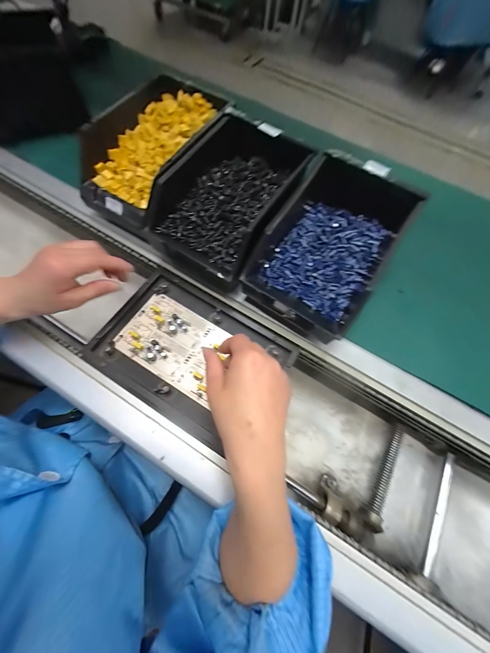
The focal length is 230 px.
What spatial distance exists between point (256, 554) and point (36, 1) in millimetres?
852

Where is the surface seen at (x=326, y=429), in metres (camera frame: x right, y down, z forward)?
(0.144, 0.181, 0.408)

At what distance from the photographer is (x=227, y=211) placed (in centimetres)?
35.9

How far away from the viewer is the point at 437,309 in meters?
0.401

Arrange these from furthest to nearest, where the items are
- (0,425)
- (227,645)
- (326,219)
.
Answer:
(326,219), (0,425), (227,645)

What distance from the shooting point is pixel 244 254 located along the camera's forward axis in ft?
0.965

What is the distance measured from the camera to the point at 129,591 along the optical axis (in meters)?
0.204

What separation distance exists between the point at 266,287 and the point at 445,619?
0.411 meters

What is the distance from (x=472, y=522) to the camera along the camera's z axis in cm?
37.5

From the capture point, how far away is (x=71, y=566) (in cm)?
19.2

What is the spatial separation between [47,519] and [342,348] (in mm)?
382

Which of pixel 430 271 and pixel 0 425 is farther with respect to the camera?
pixel 430 271

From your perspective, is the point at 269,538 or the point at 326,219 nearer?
the point at 269,538

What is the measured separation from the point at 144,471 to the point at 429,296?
1.965ft

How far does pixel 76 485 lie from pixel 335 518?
0.328 m

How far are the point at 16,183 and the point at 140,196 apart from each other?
255mm

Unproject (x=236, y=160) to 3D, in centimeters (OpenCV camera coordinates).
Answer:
(-1.5, -28.6, 39.9)

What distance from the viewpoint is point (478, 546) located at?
1.196 feet

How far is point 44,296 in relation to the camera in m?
0.250

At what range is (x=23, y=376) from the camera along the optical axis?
0.753 metres

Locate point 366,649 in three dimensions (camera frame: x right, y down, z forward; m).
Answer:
(0.407, 1.086, 0.779)

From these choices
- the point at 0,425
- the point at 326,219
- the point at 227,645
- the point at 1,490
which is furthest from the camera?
the point at 326,219

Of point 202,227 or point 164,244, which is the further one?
point 202,227
